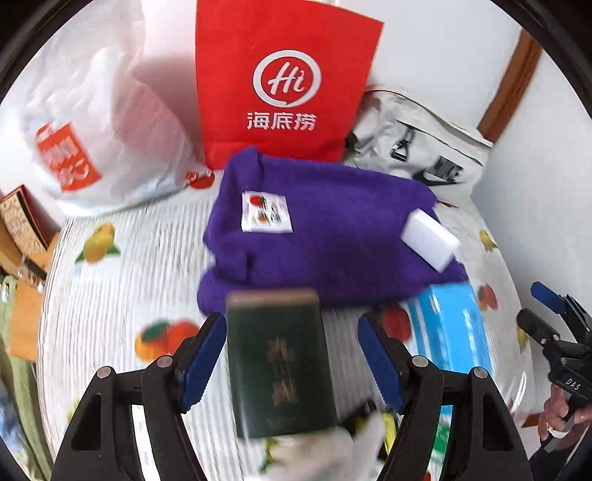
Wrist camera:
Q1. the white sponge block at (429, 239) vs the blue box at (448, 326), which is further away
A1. The farther one is the white sponge block.

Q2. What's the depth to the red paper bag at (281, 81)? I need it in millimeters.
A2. The depth is 221 millimeters.

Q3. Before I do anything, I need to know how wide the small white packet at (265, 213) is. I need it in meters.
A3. Looks like 0.062 meters.

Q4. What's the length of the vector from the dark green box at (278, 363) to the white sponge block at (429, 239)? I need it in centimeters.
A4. That's roughly 25.4 centimeters.

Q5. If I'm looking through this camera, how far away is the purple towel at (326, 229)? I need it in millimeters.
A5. The purple towel at (326, 229) sits about 298 millimeters away.

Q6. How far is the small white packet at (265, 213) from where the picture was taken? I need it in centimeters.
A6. Roughly 28.5 centimeters.

